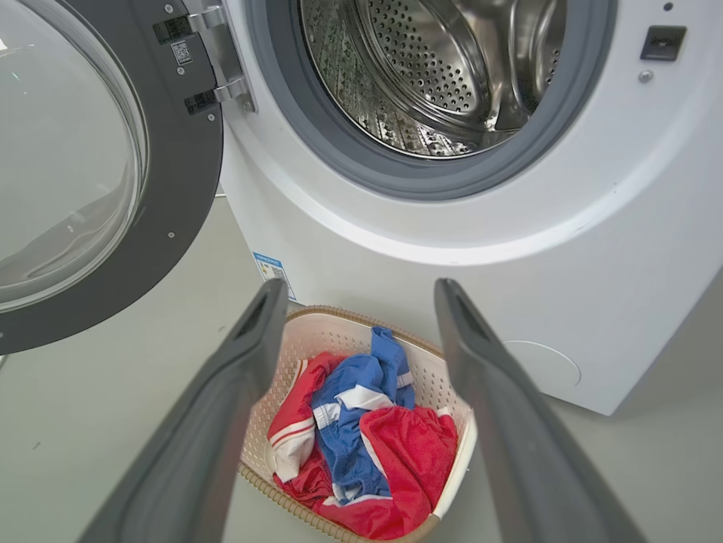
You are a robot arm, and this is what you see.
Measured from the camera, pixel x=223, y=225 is 1.05 meters away.
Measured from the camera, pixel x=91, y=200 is 0.38 meters away.
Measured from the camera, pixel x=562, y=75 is 0.29 meters away.
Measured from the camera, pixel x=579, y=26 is 0.26 meters away.
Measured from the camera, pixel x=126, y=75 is 0.35 meters away.
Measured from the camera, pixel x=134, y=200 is 0.40 meters away.
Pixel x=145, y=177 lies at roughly 0.40 meters from the camera.
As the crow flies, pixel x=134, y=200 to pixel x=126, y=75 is 0.13 meters.
